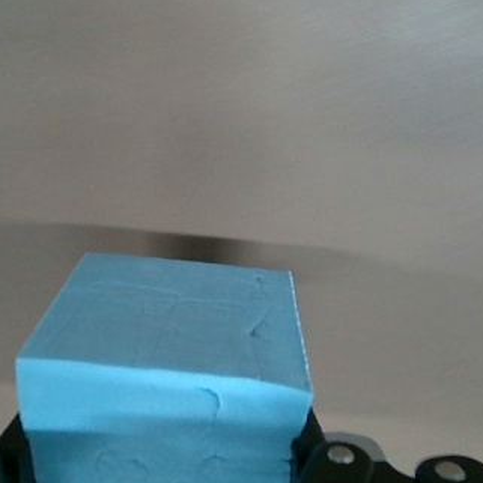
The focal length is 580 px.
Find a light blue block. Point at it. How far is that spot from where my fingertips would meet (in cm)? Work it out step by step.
Where the fingertips would meet: pixel (170, 399), depth ≈ 16.4 cm
Light blue block: pixel (166, 387), depth ≈ 11.6 cm
Forward = object depth − fingertip depth = 11.6 − 16.4 = -4.8 cm
Right of the fingertips ≈ 0.2 cm
Down from the fingertips ≈ -2.0 cm
Distance = √(forward² + right² + down²) = √((-4.8)² + 0.2² + (-2.0)²) = 5.2 cm
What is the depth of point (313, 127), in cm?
19.1
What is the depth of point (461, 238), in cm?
20.2
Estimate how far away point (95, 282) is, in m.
0.15
